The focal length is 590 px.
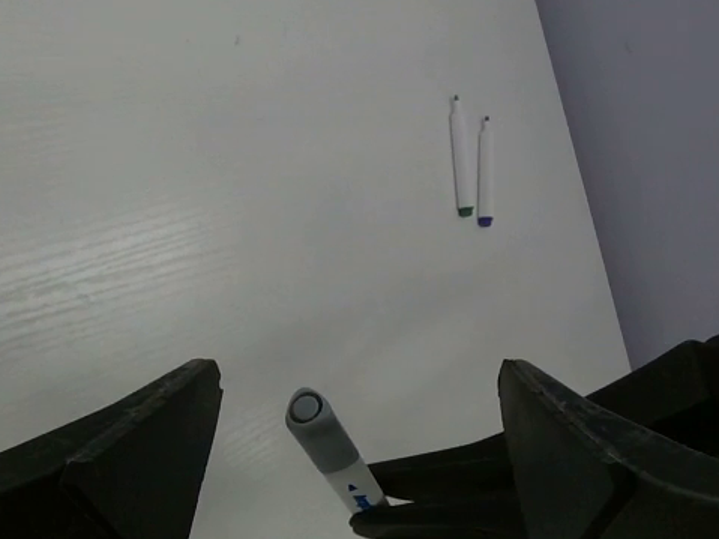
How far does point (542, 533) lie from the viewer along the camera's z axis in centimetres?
10.9

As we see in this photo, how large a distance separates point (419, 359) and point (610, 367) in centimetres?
35.1

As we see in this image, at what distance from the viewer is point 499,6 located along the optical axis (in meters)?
0.625

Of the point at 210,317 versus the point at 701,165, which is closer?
the point at 210,317

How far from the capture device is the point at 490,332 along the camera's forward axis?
0.517m

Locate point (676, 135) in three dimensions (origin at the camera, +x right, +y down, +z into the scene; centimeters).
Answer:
(36.4, -15.3, 66.6)

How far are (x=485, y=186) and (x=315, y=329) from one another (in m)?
0.243

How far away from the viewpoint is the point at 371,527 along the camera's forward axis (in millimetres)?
193

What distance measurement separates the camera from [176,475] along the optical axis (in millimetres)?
118

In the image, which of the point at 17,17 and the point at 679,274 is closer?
the point at 17,17

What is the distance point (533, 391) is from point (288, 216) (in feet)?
0.928

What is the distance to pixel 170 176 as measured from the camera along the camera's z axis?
1.072 feet

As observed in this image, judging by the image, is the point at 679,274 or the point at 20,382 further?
the point at 679,274

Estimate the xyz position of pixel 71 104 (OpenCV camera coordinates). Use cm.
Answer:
(-14.1, -8.1, 29.7)

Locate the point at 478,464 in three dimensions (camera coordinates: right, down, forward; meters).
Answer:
(0.038, 0.063, 0.183)

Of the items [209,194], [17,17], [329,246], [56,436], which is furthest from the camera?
[329,246]

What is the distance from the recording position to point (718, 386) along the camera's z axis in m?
0.152

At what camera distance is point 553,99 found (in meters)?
0.681

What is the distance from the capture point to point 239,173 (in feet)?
1.178

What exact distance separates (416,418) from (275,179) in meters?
0.200

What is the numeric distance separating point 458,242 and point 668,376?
13.69 inches

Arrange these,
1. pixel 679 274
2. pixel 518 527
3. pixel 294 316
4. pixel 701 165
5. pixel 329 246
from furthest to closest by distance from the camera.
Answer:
pixel 679 274 > pixel 701 165 > pixel 329 246 > pixel 294 316 > pixel 518 527

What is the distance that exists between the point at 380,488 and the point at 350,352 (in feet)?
0.674
